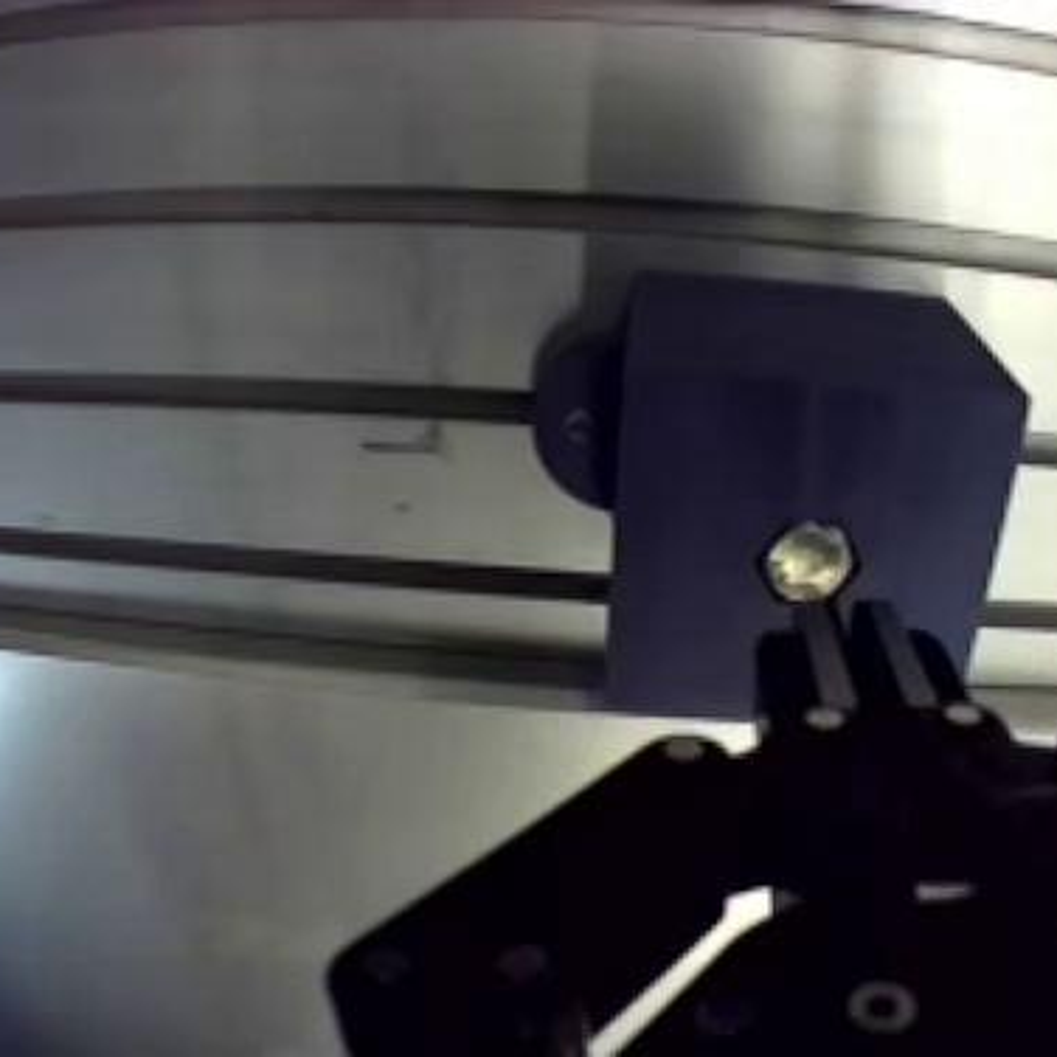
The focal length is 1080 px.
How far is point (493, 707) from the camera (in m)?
0.29
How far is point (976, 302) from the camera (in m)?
0.25
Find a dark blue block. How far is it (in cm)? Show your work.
Location: (822, 400)
Opposite edges: (615, 491), (1002, 514)
Size in pixels = sqrt((1002 - 615)^2 + (514 - 491)^2) = 388 px
True size: about 7.2 cm
Distance from the camera = focal length * true size / size in pixels = 1080 * 7.2 / 388 = 20.0 cm
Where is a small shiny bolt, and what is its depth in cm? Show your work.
Location: (808, 555)
Opposite edges: (767, 576), (850, 549)
Size in pixels = sqrt((850 - 767)^2 + (576 - 549)^2) = 87 px
True size: about 1.6 cm
Distance from the camera = focal length * true size / size in pixels = 1080 * 1.6 / 87 = 19.9 cm
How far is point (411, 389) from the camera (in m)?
0.27
